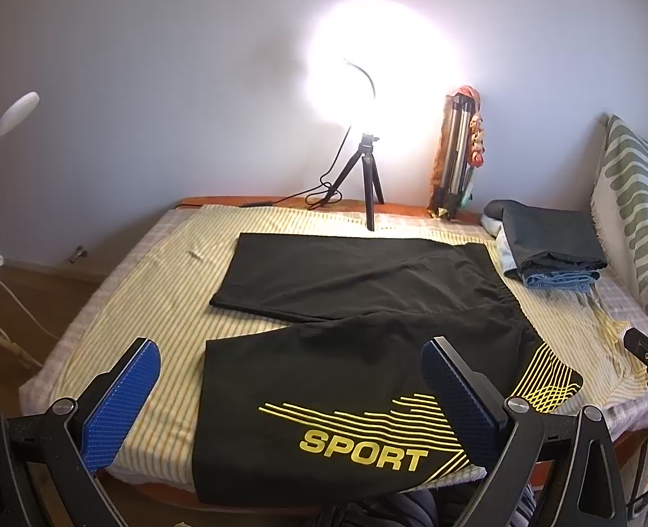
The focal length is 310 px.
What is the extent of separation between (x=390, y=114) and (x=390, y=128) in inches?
1.28

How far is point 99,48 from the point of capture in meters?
0.497

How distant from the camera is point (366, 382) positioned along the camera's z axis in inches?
12.71

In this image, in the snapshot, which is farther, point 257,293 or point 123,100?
point 123,100

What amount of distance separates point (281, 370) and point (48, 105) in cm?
96.6

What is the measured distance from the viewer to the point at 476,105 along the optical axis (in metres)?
0.580

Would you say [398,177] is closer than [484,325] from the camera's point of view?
No

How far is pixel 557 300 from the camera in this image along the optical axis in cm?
47.6

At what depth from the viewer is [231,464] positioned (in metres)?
0.232

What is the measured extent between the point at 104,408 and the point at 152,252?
0.522 metres

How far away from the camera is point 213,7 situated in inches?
19.06

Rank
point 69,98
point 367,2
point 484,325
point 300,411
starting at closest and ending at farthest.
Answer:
point 300,411
point 484,325
point 367,2
point 69,98

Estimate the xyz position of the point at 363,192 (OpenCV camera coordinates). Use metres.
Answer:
(0.097, -0.171, 0.751)

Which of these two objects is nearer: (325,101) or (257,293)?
(257,293)

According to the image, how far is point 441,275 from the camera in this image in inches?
19.36

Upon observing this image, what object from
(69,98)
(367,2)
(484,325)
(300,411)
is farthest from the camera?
(69,98)

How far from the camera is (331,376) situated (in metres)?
0.326

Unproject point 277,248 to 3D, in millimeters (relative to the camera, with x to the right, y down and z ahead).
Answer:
(-79, -25, 532)

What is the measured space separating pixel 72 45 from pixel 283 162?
70.1 cm

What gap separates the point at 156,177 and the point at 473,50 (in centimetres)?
84.5

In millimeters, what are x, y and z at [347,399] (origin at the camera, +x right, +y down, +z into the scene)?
(27, 140, 304)

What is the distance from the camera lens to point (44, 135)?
600 mm

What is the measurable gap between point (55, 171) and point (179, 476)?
0.951 meters
